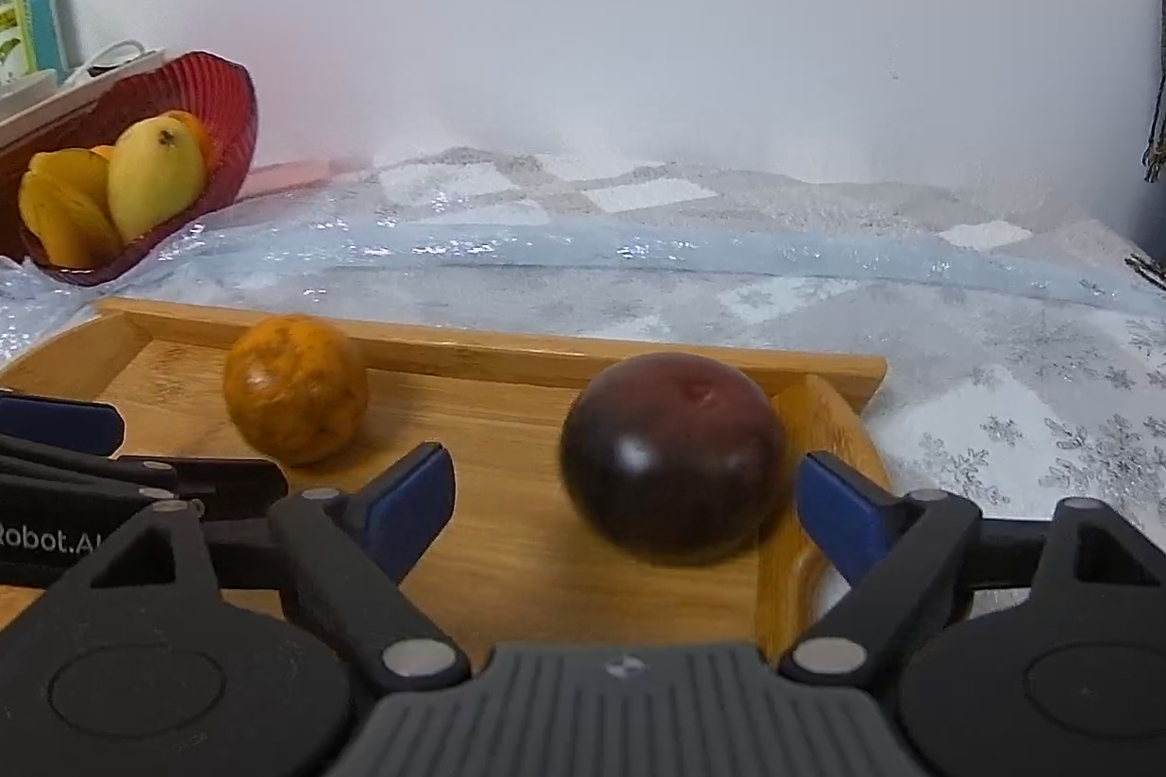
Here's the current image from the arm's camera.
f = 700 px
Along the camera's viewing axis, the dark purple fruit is 18 cm out.
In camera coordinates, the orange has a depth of 21 cm.
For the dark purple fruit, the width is 6 cm.
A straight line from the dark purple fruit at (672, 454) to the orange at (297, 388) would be 12 cm long.
